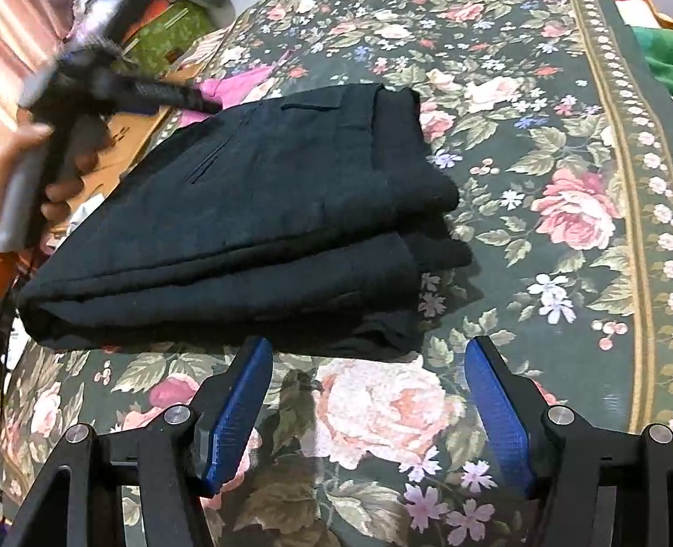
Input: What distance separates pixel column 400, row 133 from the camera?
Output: 19.9 cm.
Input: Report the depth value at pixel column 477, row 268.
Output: 16.8 cm.
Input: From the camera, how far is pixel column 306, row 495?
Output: 10.4 cm.
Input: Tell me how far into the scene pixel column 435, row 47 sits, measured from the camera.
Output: 33.7 cm.
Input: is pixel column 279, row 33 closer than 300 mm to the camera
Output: No.
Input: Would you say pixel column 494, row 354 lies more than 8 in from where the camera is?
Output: No.
